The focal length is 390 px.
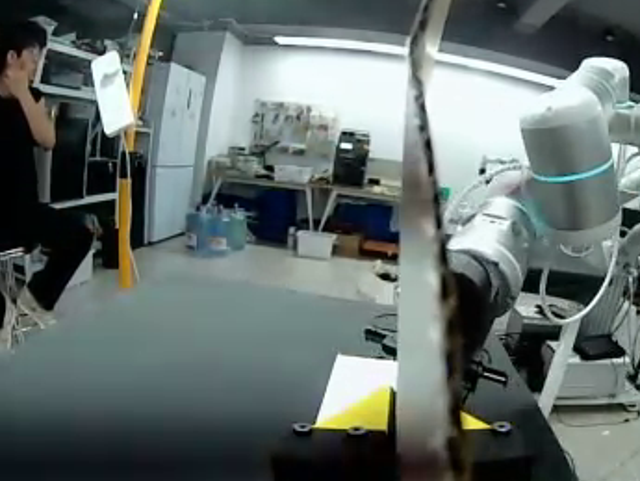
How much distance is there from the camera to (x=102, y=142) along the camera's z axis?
3332mm

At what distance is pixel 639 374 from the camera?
1648mm

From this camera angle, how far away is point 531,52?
395.3cm

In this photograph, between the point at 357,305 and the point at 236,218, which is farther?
the point at 236,218

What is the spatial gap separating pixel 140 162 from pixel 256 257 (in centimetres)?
157.0

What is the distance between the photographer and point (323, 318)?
0.647 metres

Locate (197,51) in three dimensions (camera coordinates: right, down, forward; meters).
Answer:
(-1.701, -2.418, 4.535)

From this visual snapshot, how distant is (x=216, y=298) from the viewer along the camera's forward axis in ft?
2.274

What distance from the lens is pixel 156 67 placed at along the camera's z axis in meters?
3.681

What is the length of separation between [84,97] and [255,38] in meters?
2.885

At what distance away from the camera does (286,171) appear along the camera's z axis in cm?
459.2

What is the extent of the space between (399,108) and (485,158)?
49.44 inches

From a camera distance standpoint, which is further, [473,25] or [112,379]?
[473,25]

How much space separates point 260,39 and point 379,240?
3170 mm

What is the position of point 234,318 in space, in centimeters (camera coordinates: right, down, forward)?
(-14.0, 12.3, 61.3)

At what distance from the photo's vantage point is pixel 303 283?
10.791ft

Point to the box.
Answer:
[436, 186]

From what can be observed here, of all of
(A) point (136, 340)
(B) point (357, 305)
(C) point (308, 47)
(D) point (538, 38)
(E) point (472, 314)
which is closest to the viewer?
(E) point (472, 314)
